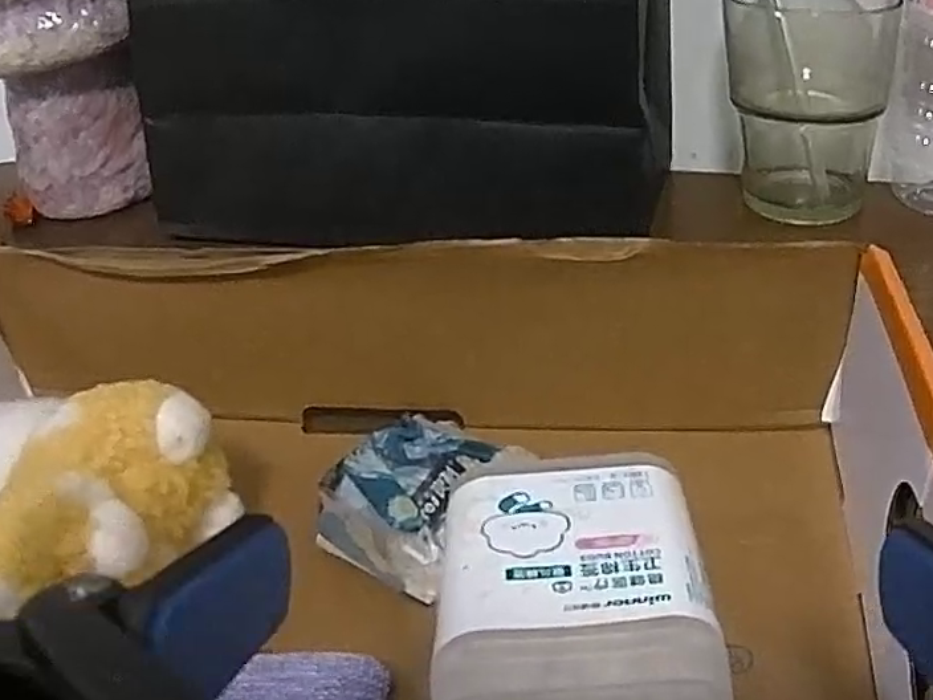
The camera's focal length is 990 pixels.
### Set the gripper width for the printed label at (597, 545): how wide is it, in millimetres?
Maybe 61 millimetres.

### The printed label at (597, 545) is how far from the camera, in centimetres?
Roughly 23.2 centimetres.

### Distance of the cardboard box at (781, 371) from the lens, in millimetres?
325 millimetres, roughly.

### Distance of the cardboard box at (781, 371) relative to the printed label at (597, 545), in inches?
Roughly 4.6 inches.

